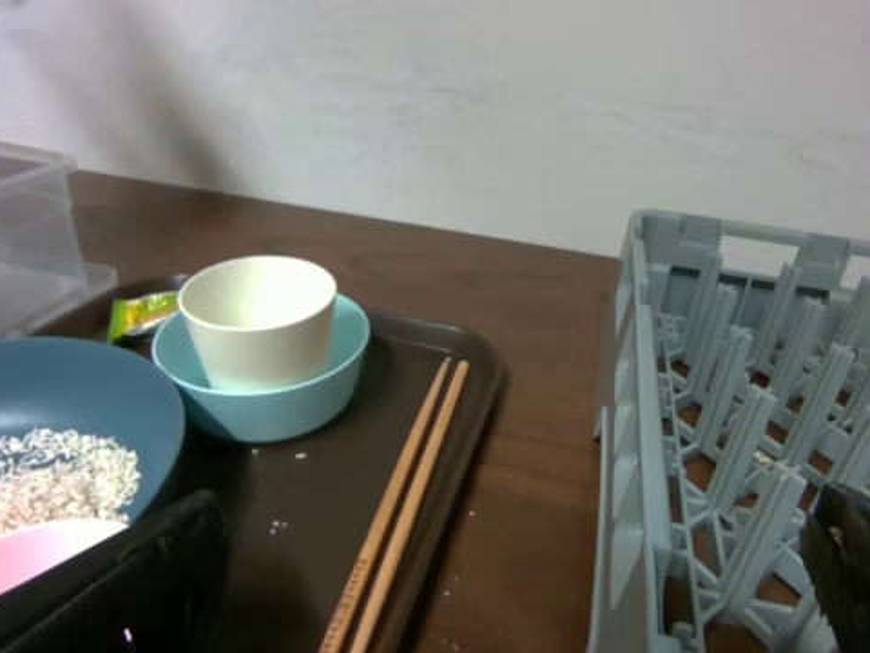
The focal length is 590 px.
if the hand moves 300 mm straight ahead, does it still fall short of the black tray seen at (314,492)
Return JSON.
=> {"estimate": false}
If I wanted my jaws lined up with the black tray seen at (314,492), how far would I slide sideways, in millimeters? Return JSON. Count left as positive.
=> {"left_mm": 102}
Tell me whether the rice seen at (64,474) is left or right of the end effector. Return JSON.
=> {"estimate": "left"}
